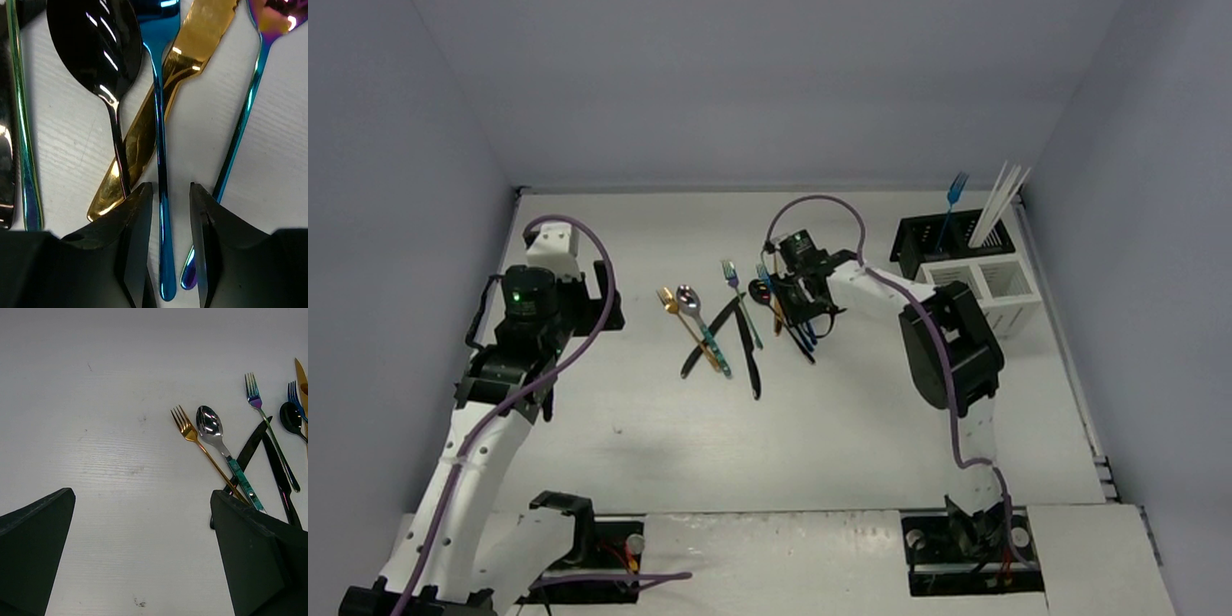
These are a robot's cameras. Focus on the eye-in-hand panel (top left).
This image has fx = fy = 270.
<question>closer to camera: the spot at pixel column 95, row 161 or the black spoon at pixel column 94, row 31?</question>
<answer>The black spoon at pixel column 94, row 31</answer>
<question>How much distance lies between the blue fork at pixel column 162, row 125 and the spot at pixel column 214, row 290, point to point?</question>
<answer>About 85 mm</answer>
<question>depth of the blue fork at pixel column 162, row 125</question>
<answer>About 134 mm</answer>
